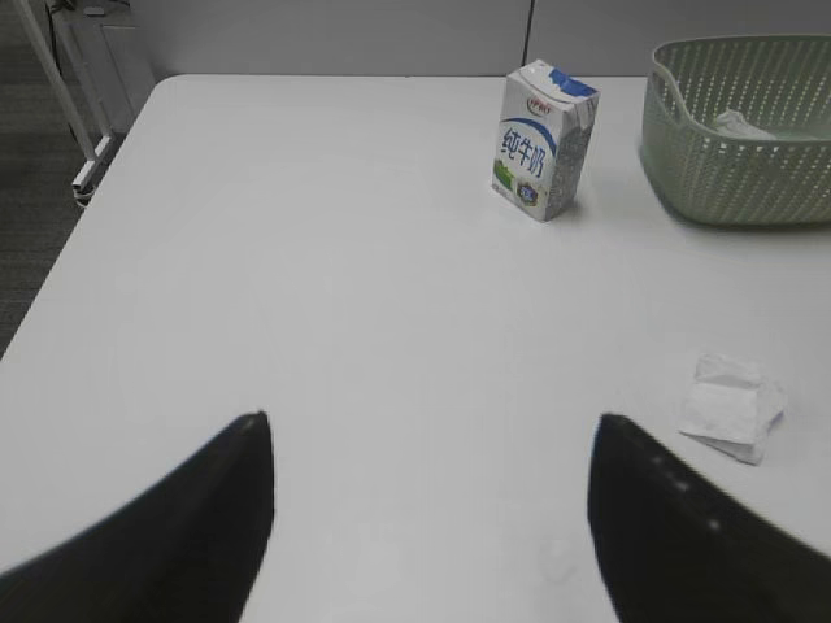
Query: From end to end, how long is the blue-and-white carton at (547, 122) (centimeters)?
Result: 11.3
